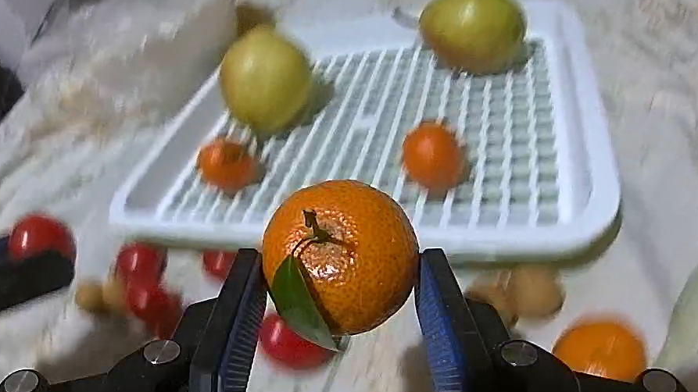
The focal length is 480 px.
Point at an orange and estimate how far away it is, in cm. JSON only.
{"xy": [362, 273], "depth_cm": 10.4}
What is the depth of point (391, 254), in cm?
10.8
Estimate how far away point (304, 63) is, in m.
0.347
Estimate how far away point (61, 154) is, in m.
0.474
